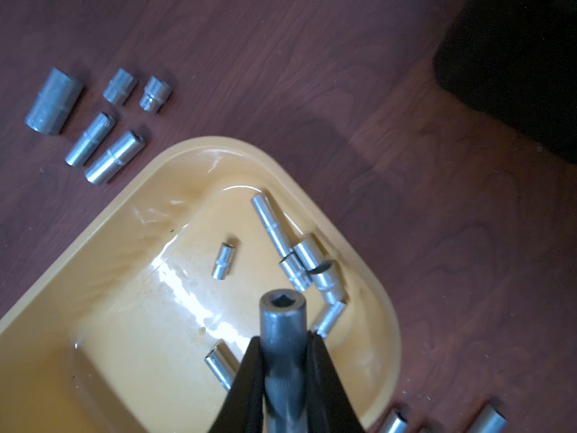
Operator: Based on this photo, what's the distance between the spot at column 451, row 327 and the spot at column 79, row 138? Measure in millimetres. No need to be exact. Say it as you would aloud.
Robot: three hundred seventeen millimetres
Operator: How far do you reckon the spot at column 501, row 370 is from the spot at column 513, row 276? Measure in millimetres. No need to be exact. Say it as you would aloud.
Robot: sixty-four millimetres
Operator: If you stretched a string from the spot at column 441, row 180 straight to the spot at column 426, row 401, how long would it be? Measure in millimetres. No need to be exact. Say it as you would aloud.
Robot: one hundred fifty-three millimetres
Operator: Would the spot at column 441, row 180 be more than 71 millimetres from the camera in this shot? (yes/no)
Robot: yes
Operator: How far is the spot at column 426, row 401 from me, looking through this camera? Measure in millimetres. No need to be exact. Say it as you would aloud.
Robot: one hundred eighty-one millimetres
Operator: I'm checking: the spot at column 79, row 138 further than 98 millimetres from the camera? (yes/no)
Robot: yes
